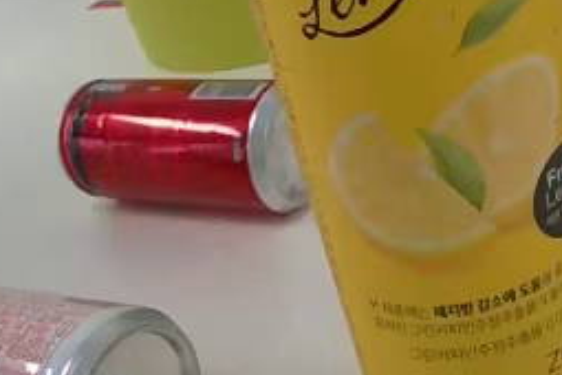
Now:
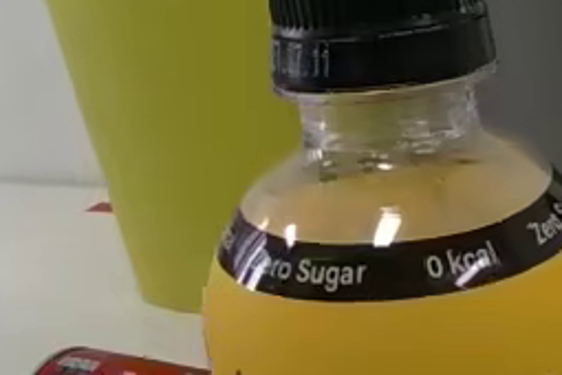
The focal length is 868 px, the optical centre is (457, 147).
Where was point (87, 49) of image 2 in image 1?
out of view
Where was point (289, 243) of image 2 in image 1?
out of view
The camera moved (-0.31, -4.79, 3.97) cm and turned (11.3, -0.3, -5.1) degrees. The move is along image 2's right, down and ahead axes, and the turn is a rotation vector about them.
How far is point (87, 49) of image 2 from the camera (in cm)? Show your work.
Match in image 1: out of view, so can't triangulate
Estimated depth ~ 43.1 cm
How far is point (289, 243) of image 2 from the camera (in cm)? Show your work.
Match in image 1: out of view, so can't triangulate
Estimated depth ~ 11.1 cm
